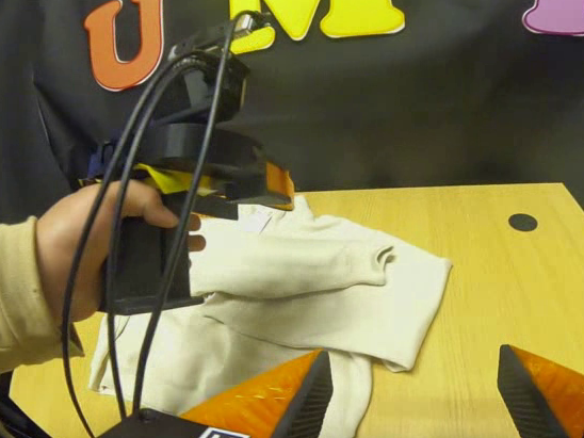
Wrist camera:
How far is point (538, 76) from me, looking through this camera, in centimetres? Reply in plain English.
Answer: The camera is separated from point (538, 76) by 48.2 centimetres.
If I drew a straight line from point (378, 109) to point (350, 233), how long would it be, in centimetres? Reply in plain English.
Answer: distance from point (378, 109) to point (350, 233) is roughly 29.5 centimetres
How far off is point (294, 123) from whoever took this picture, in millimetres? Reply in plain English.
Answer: The depth of point (294, 123) is 729 millimetres.
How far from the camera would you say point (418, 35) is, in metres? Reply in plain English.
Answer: The camera is separated from point (418, 35) by 0.526 metres.
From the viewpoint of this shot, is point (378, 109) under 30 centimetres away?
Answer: no
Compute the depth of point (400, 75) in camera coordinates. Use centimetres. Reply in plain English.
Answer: Point (400, 75) lies at roughly 58.9 centimetres from the camera.
